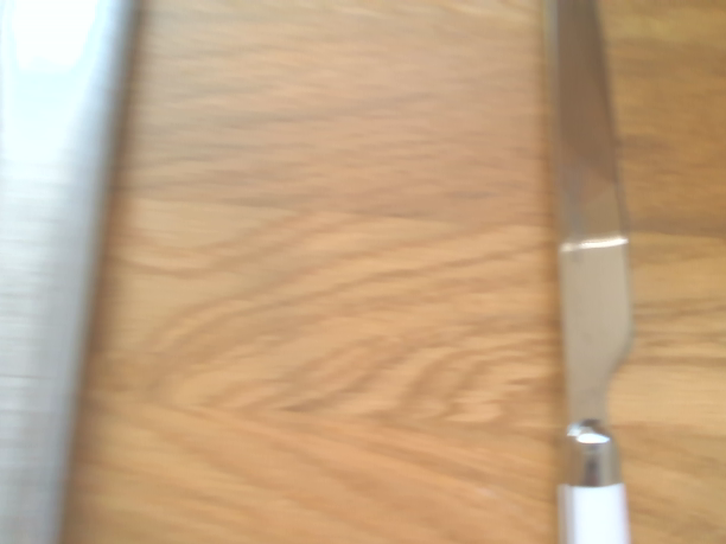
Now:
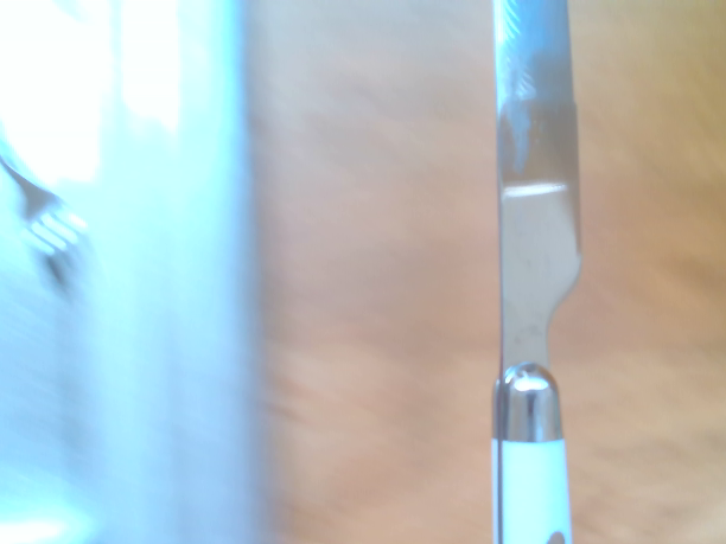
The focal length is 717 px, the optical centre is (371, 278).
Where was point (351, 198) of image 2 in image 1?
[247, 56]
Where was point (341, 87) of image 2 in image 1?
out of view
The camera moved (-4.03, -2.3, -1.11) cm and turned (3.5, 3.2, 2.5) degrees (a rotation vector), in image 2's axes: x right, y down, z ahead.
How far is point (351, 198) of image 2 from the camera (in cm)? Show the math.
In image 1: (247, 56)
Lens distortion: small
Without the rotation = (247, 56) rotated by (-3.5, -3.2, -2.5) degrees = (199, 107)
Parallax in x = 199 - 351 = -152 px
Pixels from centre = 199 - 371 = -172 px
Depth = (focal length × move right - pixels from centre × move ahead) / parallax = (717 × (-4.03) - (-172) × (-1.11)) / (-152) = (-2889.51 - 190.92) / (-152) = -3080.43 / (-152) = 20.3 cm
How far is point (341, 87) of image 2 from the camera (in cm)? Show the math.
In image 1: out of view, so can't triangulate
Depth by eye ≈ 20.7 cm
